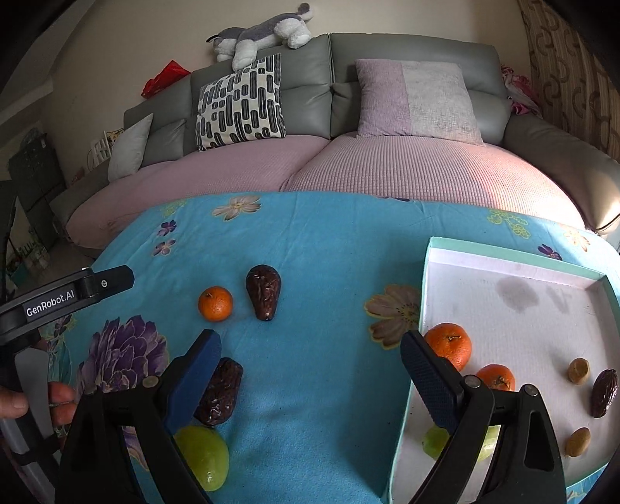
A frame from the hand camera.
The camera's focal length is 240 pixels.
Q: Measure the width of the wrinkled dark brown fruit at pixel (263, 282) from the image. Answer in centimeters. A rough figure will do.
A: 3 cm
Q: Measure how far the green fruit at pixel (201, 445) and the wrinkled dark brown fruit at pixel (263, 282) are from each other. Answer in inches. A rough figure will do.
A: 6 in
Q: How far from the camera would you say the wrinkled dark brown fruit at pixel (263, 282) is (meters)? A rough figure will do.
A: 0.22 m
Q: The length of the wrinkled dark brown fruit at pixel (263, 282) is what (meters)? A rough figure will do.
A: 0.05 m
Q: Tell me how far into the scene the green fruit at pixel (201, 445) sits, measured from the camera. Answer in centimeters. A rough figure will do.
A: 11 cm
